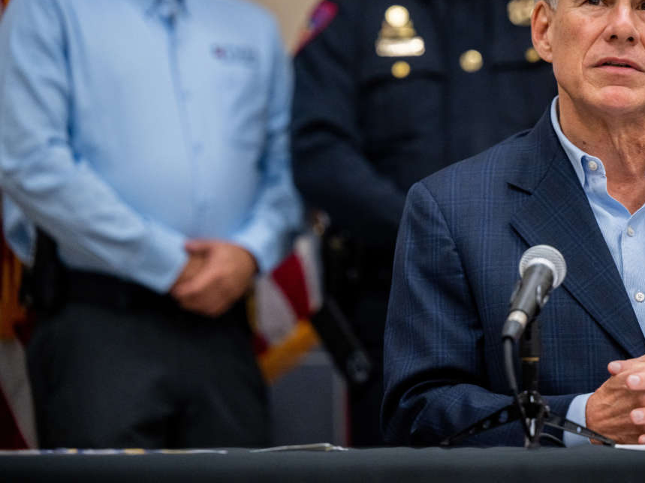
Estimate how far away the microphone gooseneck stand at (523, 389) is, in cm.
369.5
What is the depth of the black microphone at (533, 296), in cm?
364.3
